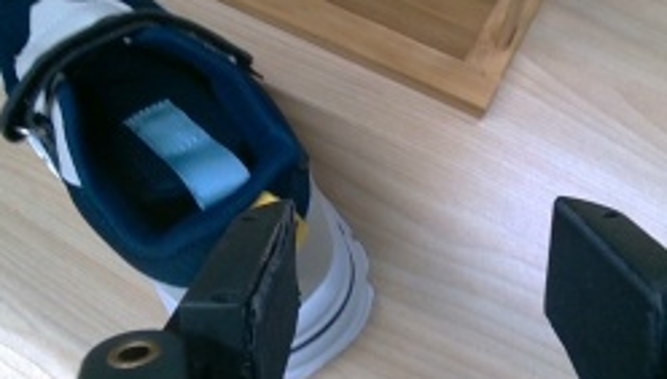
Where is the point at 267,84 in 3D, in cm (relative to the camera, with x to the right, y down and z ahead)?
(-3.2, -5.2, 29.7)

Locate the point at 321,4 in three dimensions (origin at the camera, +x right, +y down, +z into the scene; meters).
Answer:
(-0.006, -0.095, 0.302)

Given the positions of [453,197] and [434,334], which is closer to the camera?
[434,334]

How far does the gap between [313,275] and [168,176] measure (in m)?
0.063

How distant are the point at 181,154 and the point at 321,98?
9.6 cm

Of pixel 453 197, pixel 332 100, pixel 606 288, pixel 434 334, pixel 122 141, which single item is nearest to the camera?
pixel 606 288

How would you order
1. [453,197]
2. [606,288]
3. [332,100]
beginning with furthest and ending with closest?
[332,100], [453,197], [606,288]

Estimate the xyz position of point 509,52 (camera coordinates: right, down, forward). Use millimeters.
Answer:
(88, -68, 285)

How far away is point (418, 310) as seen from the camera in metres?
0.249

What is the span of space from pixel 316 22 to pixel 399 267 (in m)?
0.131

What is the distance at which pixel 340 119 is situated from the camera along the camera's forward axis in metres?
0.287

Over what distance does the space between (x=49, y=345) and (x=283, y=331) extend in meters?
0.204

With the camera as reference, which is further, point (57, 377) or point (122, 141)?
point (57, 377)

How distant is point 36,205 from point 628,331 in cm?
27.0

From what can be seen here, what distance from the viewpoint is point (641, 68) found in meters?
0.289

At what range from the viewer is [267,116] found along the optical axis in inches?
7.73

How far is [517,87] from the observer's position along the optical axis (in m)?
0.288

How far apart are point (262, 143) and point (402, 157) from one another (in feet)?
0.305

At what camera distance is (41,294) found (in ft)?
0.861

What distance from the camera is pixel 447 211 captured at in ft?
0.872

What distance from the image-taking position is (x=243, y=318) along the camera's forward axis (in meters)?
0.073

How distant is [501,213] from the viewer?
0.264 meters
